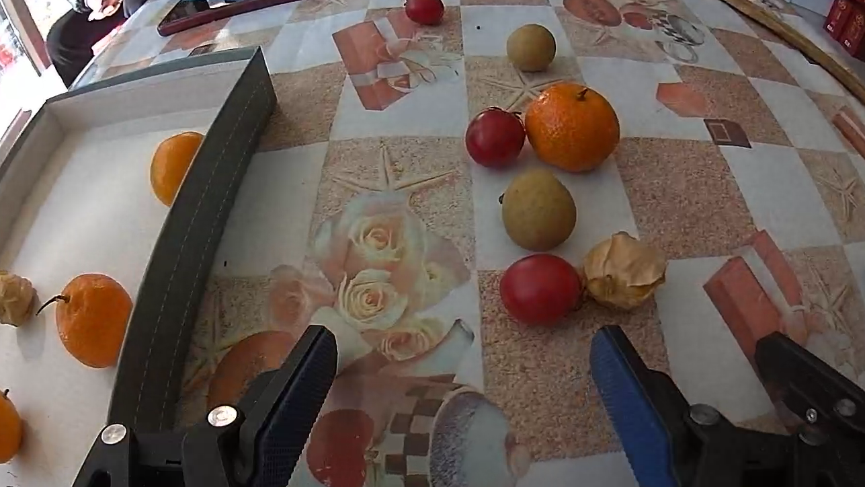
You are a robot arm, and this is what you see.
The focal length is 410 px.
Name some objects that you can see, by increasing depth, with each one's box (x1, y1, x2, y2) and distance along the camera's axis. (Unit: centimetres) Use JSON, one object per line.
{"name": "dried physalis fruit", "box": [582, 232, 667, 310], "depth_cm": 11.6}
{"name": "red cherry tomato", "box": [499, 254, 582, 326], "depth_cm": 11.9}
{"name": "red cherry tomato", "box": [465, 108, 526, 168], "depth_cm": 15.5}

